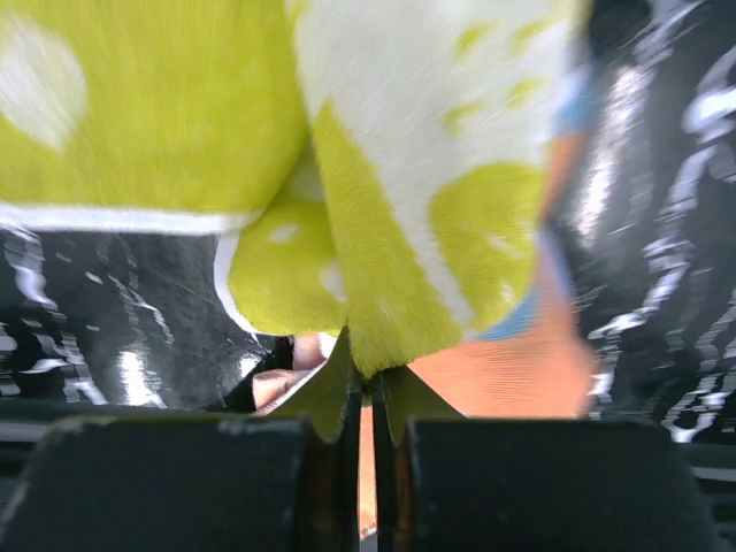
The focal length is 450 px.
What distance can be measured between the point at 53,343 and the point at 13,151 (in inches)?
4.91

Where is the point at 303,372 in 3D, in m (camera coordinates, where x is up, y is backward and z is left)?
(-0.044, -0.219, 0.034)

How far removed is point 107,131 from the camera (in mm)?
143

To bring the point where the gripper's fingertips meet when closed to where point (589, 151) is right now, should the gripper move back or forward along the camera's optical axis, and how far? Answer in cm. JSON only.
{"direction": "forward", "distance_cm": 3.1}

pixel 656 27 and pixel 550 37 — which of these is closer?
pixel 550 37

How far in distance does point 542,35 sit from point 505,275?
65mm

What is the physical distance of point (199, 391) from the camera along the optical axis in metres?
0.244

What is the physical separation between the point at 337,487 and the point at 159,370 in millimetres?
218

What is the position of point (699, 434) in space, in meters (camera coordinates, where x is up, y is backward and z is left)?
(-0.088, -0.256, -0.188)

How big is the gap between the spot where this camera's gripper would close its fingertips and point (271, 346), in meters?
0.094

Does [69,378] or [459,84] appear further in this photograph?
[69,378]

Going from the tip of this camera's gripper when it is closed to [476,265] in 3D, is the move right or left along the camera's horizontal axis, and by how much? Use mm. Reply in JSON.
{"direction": "right", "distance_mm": 29}

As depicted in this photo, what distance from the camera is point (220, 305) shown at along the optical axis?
217 mm

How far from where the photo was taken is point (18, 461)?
0.881 feet

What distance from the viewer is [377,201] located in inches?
4.65

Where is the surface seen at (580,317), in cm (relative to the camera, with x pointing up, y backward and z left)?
(-1.8, -21.9, -10.1)

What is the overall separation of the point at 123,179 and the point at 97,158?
0.010m

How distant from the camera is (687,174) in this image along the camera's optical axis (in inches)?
7.26

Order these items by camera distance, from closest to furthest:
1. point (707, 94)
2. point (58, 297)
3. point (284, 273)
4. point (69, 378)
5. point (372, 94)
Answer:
point (372, 94)
point (284, 273)
point (707, 94)
point (58, 297)
point (69, 378)

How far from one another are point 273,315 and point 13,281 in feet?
0.494

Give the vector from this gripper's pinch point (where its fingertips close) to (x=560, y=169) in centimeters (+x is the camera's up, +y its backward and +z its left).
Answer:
(6.5, -3.5, -7.9)

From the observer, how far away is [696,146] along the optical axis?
0.179m

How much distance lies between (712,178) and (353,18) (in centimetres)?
16.4

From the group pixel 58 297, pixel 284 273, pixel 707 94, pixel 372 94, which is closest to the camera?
pixel 372 94

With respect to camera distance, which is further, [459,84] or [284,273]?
[284,273]

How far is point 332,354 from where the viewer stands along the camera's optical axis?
0.118 m

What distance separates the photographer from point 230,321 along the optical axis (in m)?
0.222
